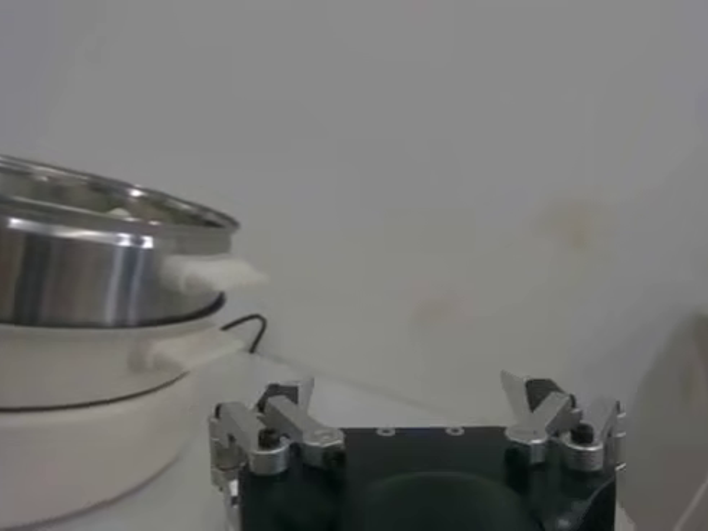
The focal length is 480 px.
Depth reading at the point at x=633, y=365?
25.3in
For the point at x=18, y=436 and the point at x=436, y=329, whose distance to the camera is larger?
The point at x=436, y=329
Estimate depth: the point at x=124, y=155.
28.3in
